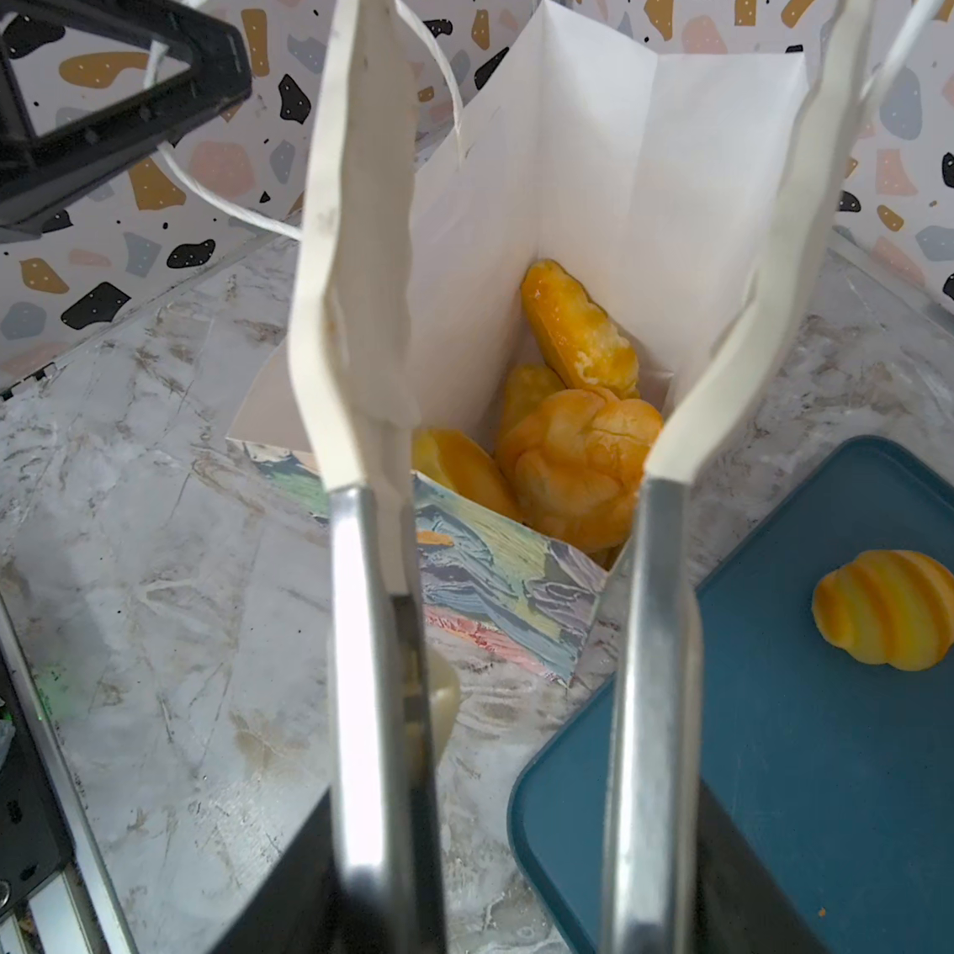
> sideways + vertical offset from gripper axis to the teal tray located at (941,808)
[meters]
0.250 m right, 0.242 m down.
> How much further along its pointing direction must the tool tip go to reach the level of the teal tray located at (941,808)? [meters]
0.150 m.
